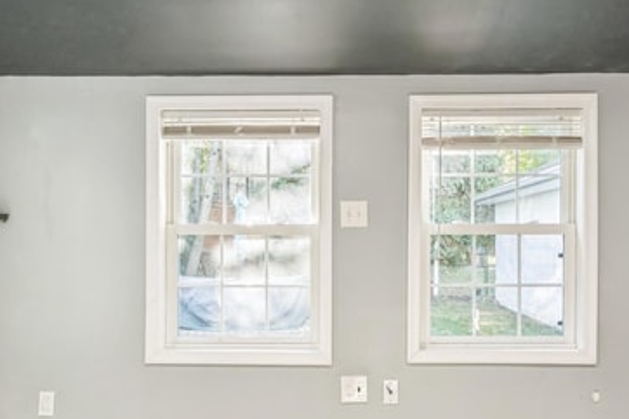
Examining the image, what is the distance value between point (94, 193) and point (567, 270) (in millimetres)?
2365

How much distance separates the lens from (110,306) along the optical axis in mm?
2985

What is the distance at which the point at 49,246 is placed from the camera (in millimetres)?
3042

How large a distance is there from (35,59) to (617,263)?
9.46 feet

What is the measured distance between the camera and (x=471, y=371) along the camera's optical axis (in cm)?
277

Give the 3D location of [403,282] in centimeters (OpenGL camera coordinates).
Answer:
(44, -36, -284)

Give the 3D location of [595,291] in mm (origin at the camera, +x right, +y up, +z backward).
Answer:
(1353, -393, -2724)

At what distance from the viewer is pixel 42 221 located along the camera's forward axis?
3.05 m

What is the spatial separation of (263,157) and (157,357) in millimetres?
1116

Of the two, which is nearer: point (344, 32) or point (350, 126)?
point (344, 32)

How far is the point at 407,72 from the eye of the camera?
287cm

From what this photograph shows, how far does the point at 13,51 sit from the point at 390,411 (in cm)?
237

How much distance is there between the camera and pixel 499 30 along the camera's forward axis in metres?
2.40

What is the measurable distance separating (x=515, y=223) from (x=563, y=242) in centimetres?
26

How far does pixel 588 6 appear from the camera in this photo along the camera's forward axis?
2.20m

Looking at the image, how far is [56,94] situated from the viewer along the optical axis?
3083 millimetres

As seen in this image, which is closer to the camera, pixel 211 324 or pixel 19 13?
pixel 19 13

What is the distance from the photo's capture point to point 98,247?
3.02m

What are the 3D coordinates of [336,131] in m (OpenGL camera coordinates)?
(0.11, 0.37, -2.93)

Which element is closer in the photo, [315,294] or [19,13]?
[19,13]

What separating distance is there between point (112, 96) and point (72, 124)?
0.24m
